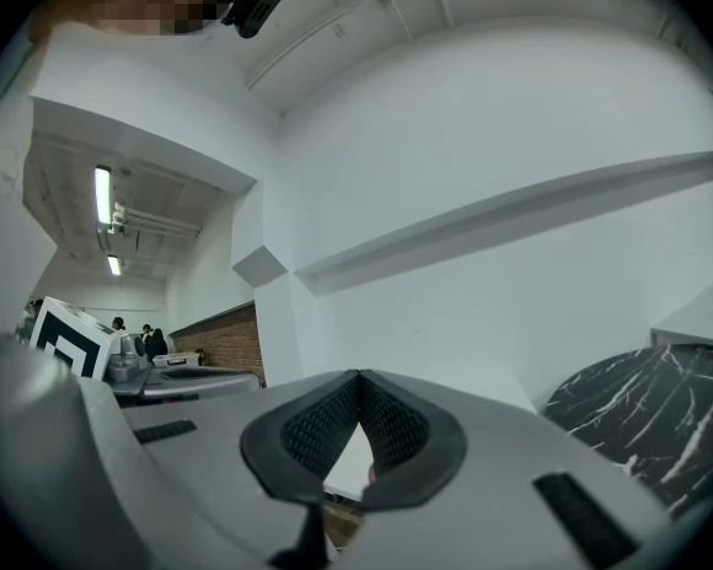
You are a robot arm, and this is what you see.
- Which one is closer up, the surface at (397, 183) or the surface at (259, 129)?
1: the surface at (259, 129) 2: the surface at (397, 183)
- 2
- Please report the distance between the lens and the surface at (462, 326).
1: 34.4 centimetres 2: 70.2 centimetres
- 2
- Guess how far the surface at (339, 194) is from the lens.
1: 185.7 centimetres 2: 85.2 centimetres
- 2
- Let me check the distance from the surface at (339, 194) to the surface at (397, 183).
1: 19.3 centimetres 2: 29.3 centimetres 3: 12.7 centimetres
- 2
